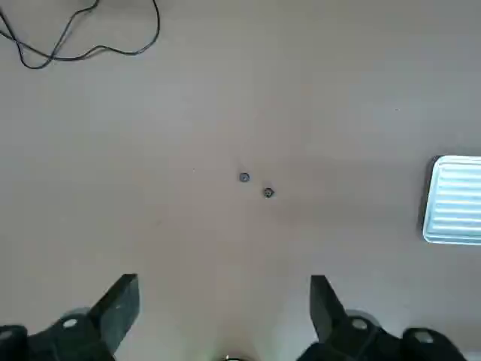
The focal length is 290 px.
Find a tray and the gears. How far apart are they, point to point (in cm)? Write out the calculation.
Tray: pixel (455, 199), depth ≈ 63.9 cm
Gears: pixel (244, 177), depth ≈ 64.6 cm
Gap in the image plane ≈ 46.8 cm
Depth gap = 64.6 − 63.9 = 0.7 cm
Straight-line distance = √(gap in the image plane² + depth gap²) = √(46.8² + 0.7²) = 46.8 cm
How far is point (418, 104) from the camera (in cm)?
61.0
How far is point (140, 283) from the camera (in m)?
0.700
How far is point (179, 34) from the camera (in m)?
0.593
